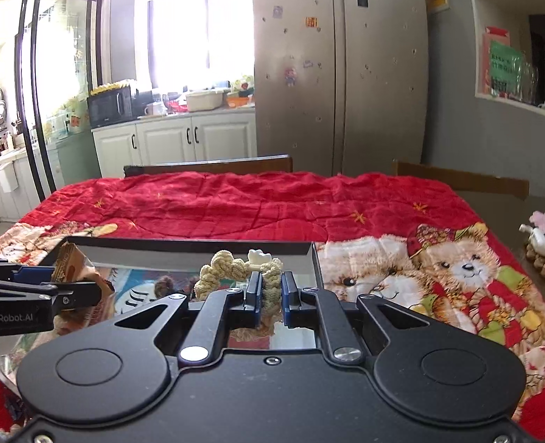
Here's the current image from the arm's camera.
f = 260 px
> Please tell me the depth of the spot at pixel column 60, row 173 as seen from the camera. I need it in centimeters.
148.5cm
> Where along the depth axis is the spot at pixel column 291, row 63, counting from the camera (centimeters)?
107.3cm
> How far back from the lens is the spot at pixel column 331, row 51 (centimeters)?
102.8cm
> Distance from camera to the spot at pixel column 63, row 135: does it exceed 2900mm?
no
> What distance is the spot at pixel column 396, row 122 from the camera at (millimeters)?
1171mm
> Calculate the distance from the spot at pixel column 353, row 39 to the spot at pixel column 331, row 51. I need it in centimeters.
13.6cm
